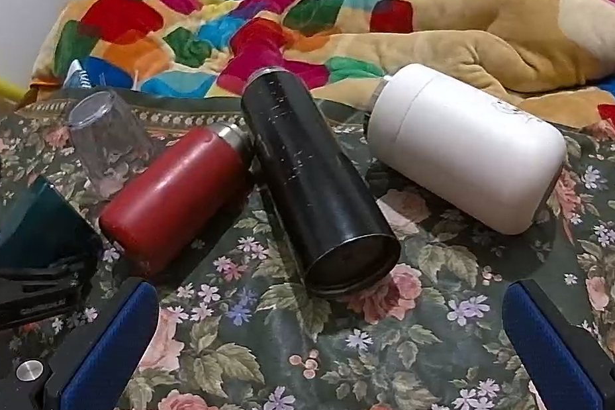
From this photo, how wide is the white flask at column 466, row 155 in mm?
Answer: approximately 79 millimetres
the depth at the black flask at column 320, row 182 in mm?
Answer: approximately 248 millimetres
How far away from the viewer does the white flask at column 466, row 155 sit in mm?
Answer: approximately 251 millimetres
